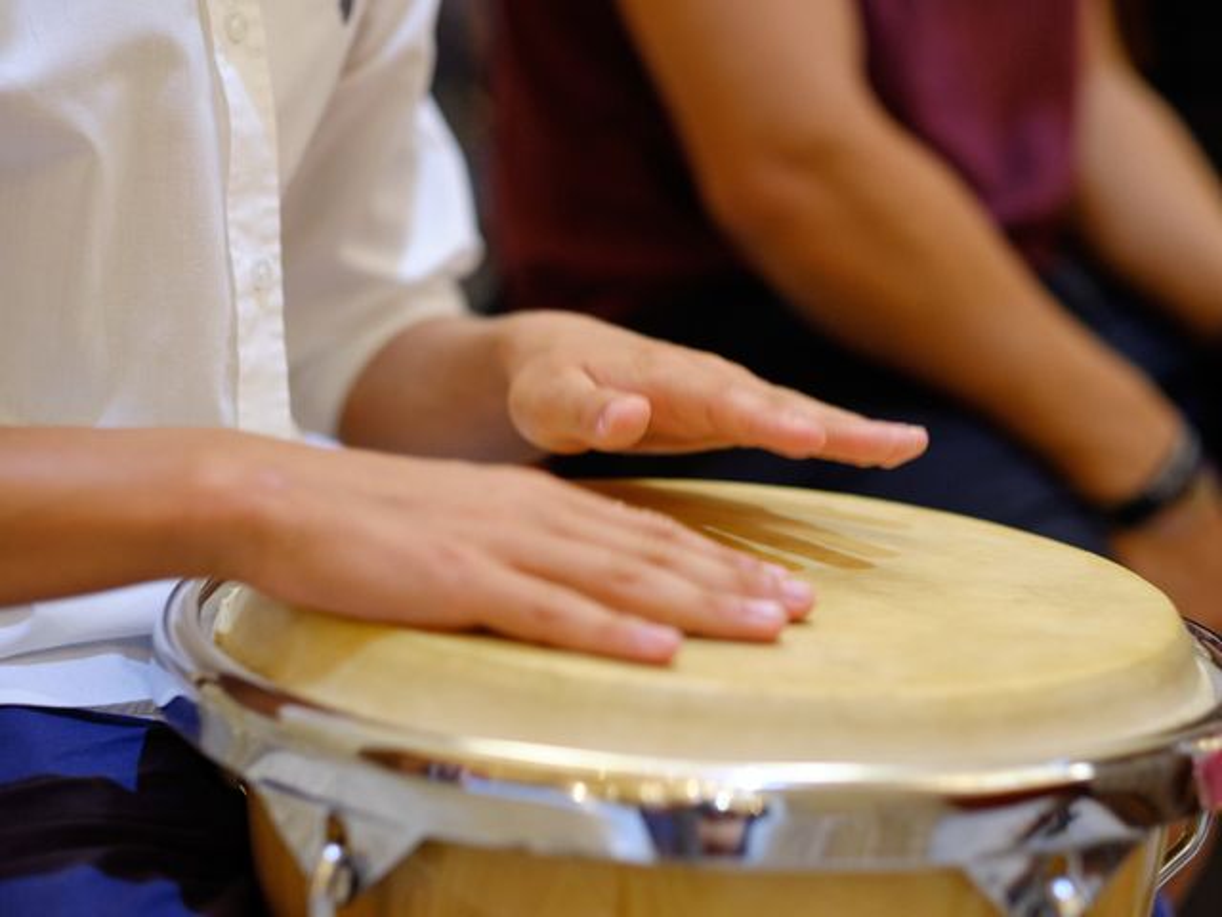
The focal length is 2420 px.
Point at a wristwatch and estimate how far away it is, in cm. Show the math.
Pixel: (1163, 484)
Opposite edges: (1116, 528), (1200, 446)
Size in the image = √((1200 - 1116)² + (528 - 446)²) = 117 px
True size ≈ 6.2 cm
Distance = focal length · true size / size in the image = 2420 · 6.2 / 117 = 128.2 cm
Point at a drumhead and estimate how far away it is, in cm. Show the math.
Pixel: (825, 681)
Opposite edges: (245, 665), (1192, 642)
Size in the image = √((1192 - 245)² + (665 - 642)²) = 947 px
True size ≈ 29.3 cm
Distance = focal length · true size / size in the image = 2420 · 29.3 / 947 = 74.9 cm
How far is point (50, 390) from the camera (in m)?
0.876
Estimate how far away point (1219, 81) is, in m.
1.654
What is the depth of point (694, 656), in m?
0.744
